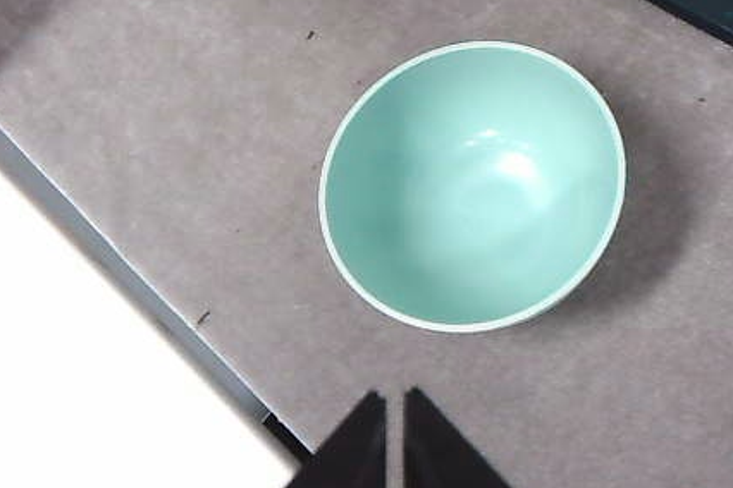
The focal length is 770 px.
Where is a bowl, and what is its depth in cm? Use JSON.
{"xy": [472, 184], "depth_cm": 35.6}
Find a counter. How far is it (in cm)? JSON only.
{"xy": [721, 387], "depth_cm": 29.8}
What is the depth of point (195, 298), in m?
0.383
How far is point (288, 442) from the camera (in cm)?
34.9
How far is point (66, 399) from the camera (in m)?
0.386
